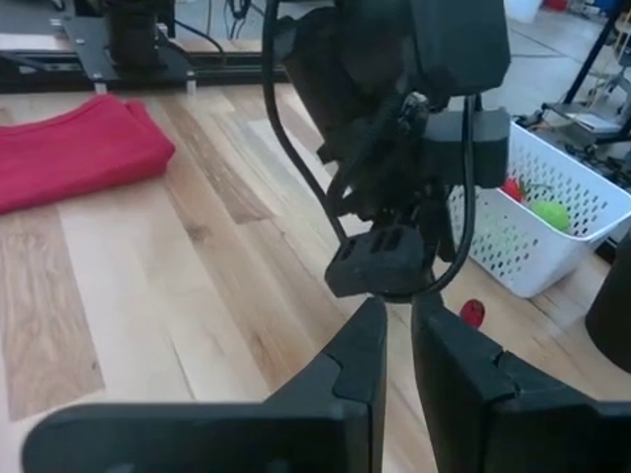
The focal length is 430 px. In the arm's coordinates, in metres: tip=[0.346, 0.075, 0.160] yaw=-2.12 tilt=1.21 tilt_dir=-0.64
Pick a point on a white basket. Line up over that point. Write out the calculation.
White basket: pixel (523, 251)
Where the gripper would land: below the image
Error right in the image ≈ 0.174 m
Error up in the image ≈ 0.208 m
Image right, in the arm's axes = (cos(yaw), sin(yaw)) = (cos(-2.12), sin(-2.12)) = (-0.522, -0.853)
Image up, in the arm's axes = (-sin(yaw), cos(yaw)) = (0.853, -0.522)
Move = error right × image right + error up × image up = 0.174 × (-0.522, -0.853) + 0.208 × (0.853, -0.522) = (0.087, -0.257) m
New position = tip + move = (0.346, 0.075) + (0.087, -0.257) = (0.433, -0.182) m
Length of the move = √(0.087² + (-0.257)²) = 0.271 m
Lined up before moving (within 0.02 m)? 0.271 ≥ 0.02, so no
